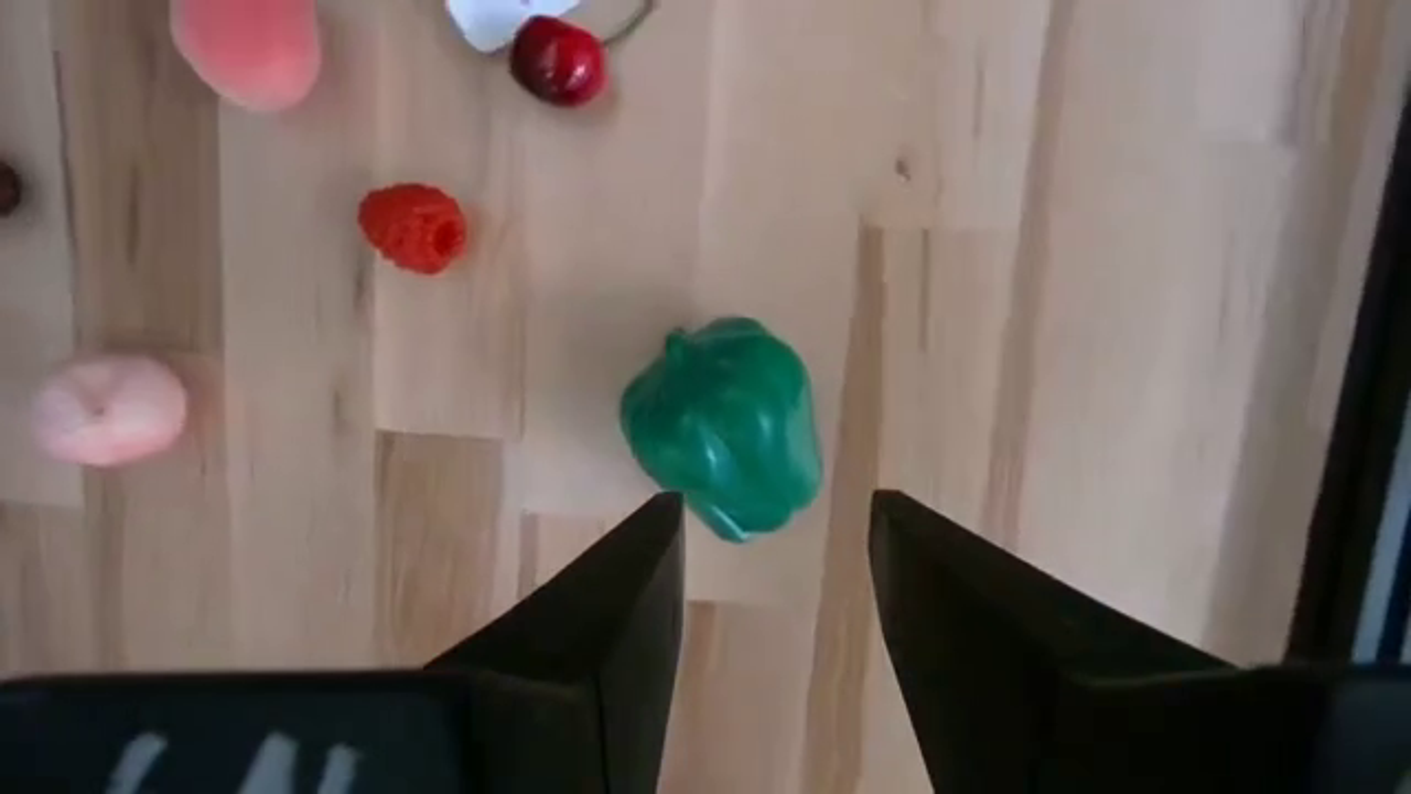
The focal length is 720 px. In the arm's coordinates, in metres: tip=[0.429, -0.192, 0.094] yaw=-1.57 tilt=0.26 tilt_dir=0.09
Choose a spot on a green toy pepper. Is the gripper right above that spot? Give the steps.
Green toy pepper: pixel (717, 404)
Going straight down, the gripper lands at: (771, 453)
Offset right in the image ≈ -0.012 m
Offset up in the image ≈ 0.012 m
Image right, in the arm's axes = (cos(yaw), sin(yaw)) = (cos(-1.57), sin(-1.57)) = (0.001, -1.000)
Image up, in the arm's axes = (-sin(yaw), cos(yaw)) = (1.000, 0.001)
Move = offset right × image right + offset up × image up = -0.012 × (0.001, -1.000) + 0.012 × (1.000, 0.001) = (0.012, 0.012) m
Target = tip + move = (0.429, -0.192) + (0.012, 0.012) = (0.441, -0.180) m
Length of the move = √(0.012² + 0.012²) = 0.017 m
Lined up (within 0.02 m)? 0.017 < 0.02, so yes
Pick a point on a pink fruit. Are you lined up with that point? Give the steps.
Pink fruit: pixel (111, 404)
Going straight down, the gripper lands at: (771, 453)
Offset right in the image ≈ -0.170 m
Offset up in the image ≈ 0.008 m
Image right, in the arm's axes = (cos(yaw), sin(yaw)) = (cos(-1.57), sin(-1.57)) = (0.001, -1.000)
Image up, in the arm's axes = (-sin(yaw), cos(yaw)) = (1.000, 0.001)
Move = offset right × image right + offset up × image up = -0.170 × (0.001, -1.000) + 0.008 × (1.000, 0.001) = (0.008, 0.170) m
Target = tip + move = (0.429, -0.192) + (0.008, 0.170) = (0.437, -0.022) m
Length of the move = √(0.008² + 0.170²) = 0.170 m
Lined up (within 0.02 m)? 0.170 ≥ 0.02, so no
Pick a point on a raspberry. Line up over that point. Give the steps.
Raspberry: pixel (408, 212)
Going straight down, the gripper lands at: (771, 453)
Offset right in the image ≈ -0.090 m
Offset up in the image ≈ 0.057 m
Image right, in the arm's axes = (cos(yaw), sin(yaw)) = (cos(-1.57), sin(-1.57)) = (0.001, -1.000)
Image up, in the arm's axes = (-sin(yaw), cos(yaw)) = (1.000, 0.001)
Move = offset right × image right + offset up × image up = -0.090 × (0.001, -1.000) + 0.057 × (1.000, 0.001) = (0.057, 0.090) m
Target = tip + move = (0.429, -0.192) + (0.057, 0.090) = (0.486, -0.102) m
Length of the move = √(0.057² + 0.090²) = 0.107 m
Lined up to begin with (within 0.02 m)? 0.107 ≥ 0.02, so no
